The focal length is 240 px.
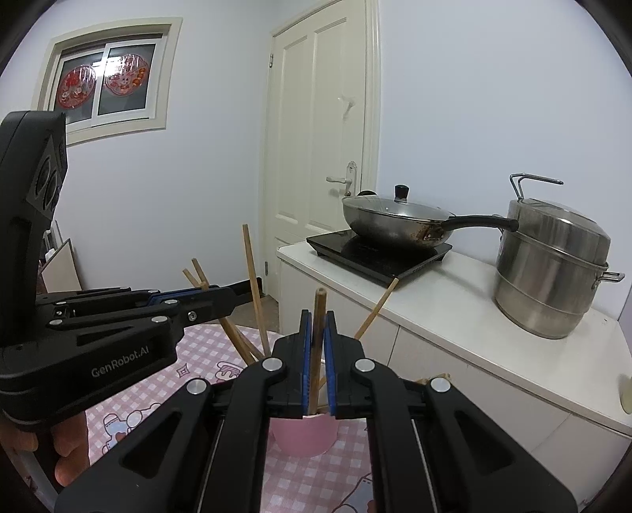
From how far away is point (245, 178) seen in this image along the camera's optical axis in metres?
1.586

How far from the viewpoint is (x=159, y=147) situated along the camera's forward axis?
1154 mm

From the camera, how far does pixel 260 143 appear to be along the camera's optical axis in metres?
1.553

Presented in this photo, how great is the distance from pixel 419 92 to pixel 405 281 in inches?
27.27

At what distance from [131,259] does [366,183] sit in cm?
144.5

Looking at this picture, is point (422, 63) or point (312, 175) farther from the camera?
point (312, 175)

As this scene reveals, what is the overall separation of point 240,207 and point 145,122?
906mm

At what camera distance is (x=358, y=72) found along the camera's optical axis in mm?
835

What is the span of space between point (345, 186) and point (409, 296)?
720 mm

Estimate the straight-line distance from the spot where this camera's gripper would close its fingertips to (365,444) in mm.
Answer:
227

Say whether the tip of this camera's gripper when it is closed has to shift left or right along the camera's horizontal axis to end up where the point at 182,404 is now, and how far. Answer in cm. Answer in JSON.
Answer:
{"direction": "left", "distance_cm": 4.0}

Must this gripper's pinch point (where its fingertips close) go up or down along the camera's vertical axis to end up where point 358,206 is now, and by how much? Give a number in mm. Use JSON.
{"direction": "up", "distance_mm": 163}

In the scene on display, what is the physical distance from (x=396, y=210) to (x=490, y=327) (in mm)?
375

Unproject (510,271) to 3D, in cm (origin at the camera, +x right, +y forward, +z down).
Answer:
(38.3, 36.5, 2.7)

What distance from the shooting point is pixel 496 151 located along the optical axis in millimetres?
545

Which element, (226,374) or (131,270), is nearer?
(226,374)

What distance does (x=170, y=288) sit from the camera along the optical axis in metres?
1.471

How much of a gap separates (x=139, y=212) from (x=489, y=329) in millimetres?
1683

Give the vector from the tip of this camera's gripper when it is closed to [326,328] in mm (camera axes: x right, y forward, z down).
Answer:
(4, -21, -4)

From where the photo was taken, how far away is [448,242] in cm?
75.8

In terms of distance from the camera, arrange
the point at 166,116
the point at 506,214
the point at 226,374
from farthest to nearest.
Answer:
the point at 166,116 → the point at 506,214 → the point at 226,374

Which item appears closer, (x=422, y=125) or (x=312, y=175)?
(x=422, y=125)

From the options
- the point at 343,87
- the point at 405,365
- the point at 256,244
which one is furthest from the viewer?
the point at 256,244

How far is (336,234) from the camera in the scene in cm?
68.3

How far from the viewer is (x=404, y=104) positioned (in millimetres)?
740

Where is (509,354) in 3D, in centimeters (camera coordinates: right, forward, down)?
(31.2, 27.7, 15.7)

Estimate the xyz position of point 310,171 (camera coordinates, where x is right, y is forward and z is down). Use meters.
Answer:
(-0.024, 1.226, -0.451)
